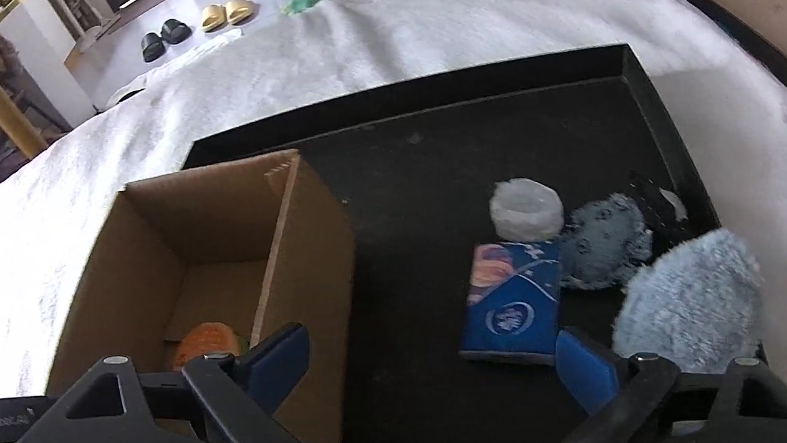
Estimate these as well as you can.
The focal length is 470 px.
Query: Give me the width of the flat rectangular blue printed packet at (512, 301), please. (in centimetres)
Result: 5.1 centimetres
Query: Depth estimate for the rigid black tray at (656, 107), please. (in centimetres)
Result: 30.2 centimetres
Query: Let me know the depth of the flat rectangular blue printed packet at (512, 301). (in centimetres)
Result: 24.6 centimetres
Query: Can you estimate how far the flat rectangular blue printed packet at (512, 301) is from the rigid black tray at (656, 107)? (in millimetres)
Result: 181 millimetres
